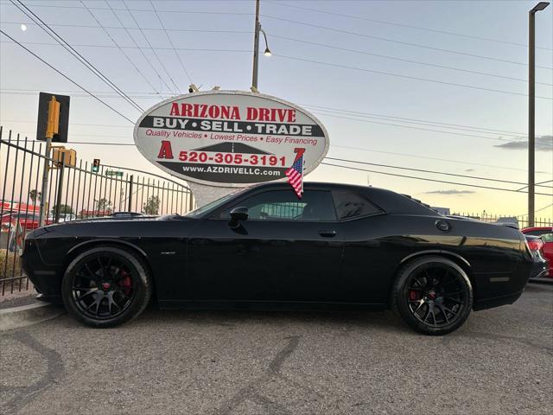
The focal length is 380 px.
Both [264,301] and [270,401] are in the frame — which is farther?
[264,301]

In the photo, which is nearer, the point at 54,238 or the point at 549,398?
the point at 549,398

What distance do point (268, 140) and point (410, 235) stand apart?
16.2ft

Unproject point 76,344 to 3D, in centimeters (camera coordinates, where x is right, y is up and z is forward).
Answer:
(-171, -117, 327)

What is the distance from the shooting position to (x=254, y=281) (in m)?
3.72

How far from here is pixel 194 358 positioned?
300 centimetres

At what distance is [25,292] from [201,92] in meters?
5.05

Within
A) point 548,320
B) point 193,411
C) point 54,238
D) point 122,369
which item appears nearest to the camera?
point 193,411

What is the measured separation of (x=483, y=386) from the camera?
269cm

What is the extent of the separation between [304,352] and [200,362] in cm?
85

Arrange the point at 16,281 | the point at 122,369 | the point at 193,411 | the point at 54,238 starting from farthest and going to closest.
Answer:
the point at 16,281, the point at 54,238, the point at 122,369, the point at 193,411

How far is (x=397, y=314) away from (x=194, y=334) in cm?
198

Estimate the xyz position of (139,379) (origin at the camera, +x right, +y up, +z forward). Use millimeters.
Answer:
(-936, -1178, 2613)

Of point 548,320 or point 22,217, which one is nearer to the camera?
point 548,320

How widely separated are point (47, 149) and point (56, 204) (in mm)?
928

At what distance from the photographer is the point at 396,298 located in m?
3.76

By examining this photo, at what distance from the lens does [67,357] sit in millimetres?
2984

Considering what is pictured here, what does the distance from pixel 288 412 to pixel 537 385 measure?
1.87 m

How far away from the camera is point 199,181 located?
8148 millimetres

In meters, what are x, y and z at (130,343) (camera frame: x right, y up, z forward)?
(-1.25, -1.17, 3.29)

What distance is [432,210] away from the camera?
13.5 feet

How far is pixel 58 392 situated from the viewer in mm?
2432

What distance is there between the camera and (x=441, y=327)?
3.74m
